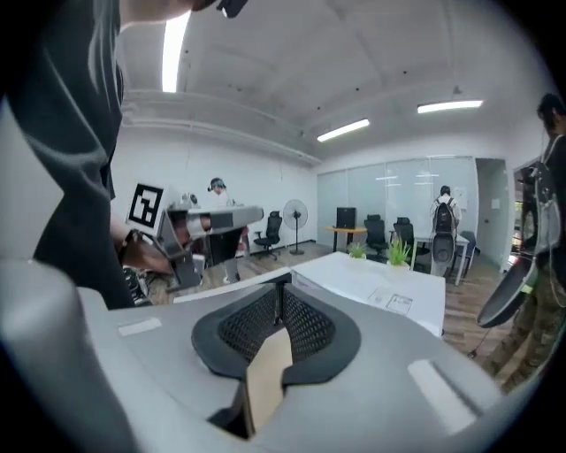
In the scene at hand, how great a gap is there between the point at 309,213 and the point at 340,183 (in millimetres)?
1470

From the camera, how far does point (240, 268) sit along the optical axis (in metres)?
2.830

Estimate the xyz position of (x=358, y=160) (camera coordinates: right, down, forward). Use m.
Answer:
(2.356, -1.927, 3.589)

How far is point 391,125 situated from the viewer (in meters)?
2.646

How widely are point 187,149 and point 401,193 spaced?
5366 millimetres

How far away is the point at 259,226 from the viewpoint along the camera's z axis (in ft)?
12.001

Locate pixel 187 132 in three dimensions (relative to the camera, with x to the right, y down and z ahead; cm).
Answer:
(-217.1, -207.0, 231.2)

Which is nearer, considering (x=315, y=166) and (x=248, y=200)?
(x=248, y=200)

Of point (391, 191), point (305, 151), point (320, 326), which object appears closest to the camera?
point (320, 326)

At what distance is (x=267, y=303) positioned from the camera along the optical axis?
9.0 cm

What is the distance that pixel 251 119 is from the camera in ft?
9.822

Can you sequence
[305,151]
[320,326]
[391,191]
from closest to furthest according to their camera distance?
[320,326]
[391,191]
[305,151]

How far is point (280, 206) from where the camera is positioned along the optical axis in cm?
400.2

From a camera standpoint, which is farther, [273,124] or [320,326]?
[273,124]

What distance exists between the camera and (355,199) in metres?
3.781

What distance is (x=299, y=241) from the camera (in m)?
4.565

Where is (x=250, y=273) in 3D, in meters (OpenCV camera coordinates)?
(-0.660, 1.058, 2.601)

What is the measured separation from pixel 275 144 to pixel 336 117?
6.601 ft

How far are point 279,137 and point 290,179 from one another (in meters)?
1.319

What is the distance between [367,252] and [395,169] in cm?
245.7

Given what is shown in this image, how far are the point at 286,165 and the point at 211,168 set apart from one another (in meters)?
2.216

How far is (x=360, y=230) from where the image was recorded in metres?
2.899
